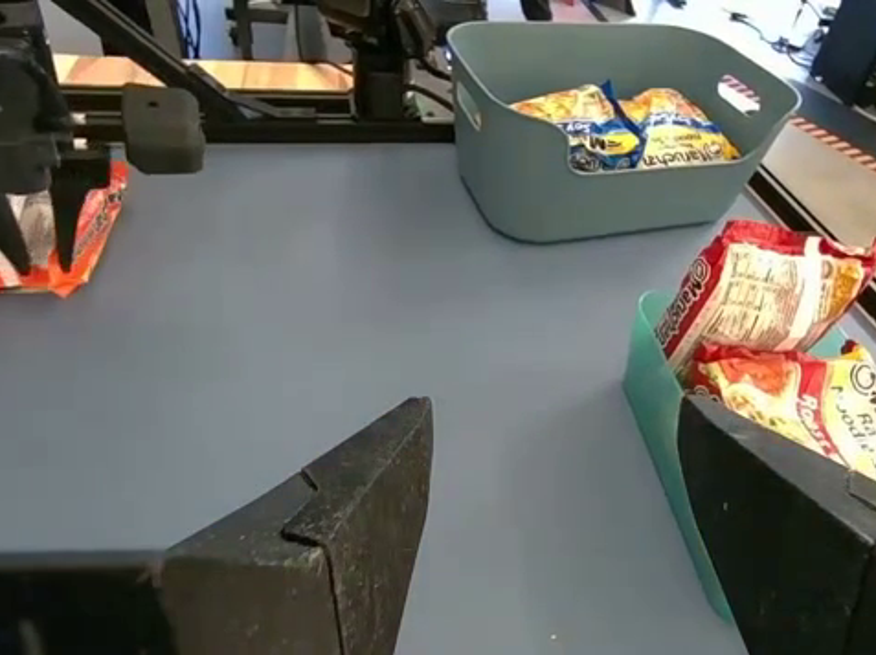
From where the picture was taken, the teal tray near (651, 384) is about three hundred fifty-four millimetres away.
The straight-line distance between the gripper tips and the packet near (772, 283) is two hundred fifty-six millimetres.
Relative to the end effector, the teal tray near (651, 384) falls on the right.
